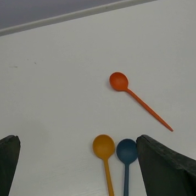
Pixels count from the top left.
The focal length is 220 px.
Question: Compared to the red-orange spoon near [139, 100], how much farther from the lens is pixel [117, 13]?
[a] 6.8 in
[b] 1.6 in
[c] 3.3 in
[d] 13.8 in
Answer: a

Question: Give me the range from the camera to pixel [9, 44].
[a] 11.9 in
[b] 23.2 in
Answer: b

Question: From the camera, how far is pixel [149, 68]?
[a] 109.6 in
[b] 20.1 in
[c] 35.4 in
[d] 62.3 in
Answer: b

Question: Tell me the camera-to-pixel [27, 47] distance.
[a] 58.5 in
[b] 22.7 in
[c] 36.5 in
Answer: b

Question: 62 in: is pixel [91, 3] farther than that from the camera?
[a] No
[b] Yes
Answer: a

